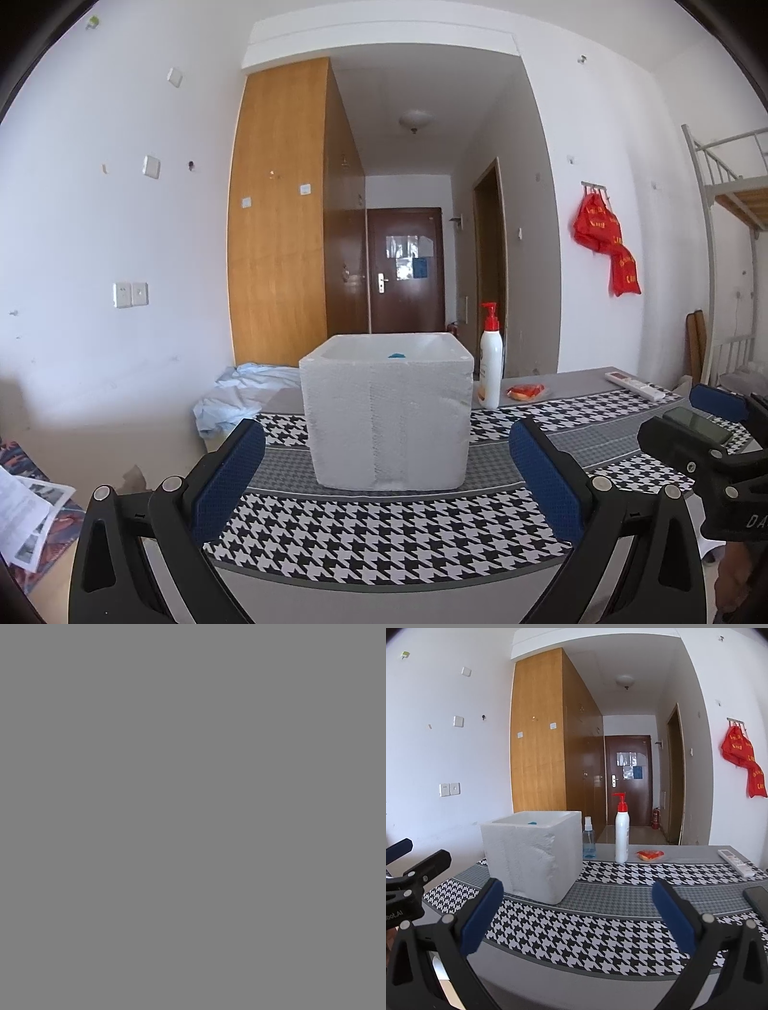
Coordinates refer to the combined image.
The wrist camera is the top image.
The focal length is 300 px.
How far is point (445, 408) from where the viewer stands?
288mm

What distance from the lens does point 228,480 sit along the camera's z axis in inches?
2.99

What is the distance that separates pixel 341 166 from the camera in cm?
197.7

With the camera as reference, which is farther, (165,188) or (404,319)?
(404,319)

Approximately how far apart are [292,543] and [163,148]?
144.4 centimetres

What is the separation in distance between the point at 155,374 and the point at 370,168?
3.58 metres

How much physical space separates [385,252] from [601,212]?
9.885 ft

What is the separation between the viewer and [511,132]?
1.66 m

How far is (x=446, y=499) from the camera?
0.960ft

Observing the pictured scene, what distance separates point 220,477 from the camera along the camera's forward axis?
0.07 m

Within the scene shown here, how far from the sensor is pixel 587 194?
4.177ft

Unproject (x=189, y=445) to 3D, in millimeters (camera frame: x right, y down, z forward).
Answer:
(-903, 514, 1075)

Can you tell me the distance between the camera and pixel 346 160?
6.993 ft

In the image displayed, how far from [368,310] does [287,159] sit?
2.64m

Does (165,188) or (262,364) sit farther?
(262,364)

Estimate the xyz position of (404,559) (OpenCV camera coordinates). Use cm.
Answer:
(1.7, 20.3, 21.0)

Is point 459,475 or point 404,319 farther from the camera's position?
point 404,319
